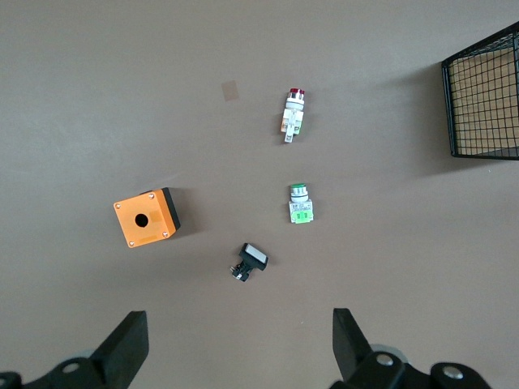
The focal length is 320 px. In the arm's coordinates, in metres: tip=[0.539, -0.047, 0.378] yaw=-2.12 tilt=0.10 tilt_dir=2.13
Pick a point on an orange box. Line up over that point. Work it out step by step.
Orange box: pixel (148, 218)
Going straight down, the gripper lands at: (265, 195)
Offset right in the picture ≈ -0.181 m
Offset up in the picture ≈ -0.024 m
Picture right, in the arm's axes = (cos(yaw), sin(yaw)) = (cos(-2.12), sin(-2.12)) = (-0.522, -0.853)
Picture up, in the arm's axes = (-sin(yaw), cos(yaw)) = (0.853, -0.522)
Move = offset right × picture right + offset up × picture up = -0.181 × (-0.522, -0.853) + (-0.024) × (0.853, -0.522) = (0.074, 0.167) m
Goal = tip + move = (0.539, -0.047) + (0.074, 0.167) = (0.613, 0.120) m
Length of the move = √(0.074² + 0.167²) = 0.183 m
Already lined up (within 0.02 m)? 0.183 ≥ 0.02, so no
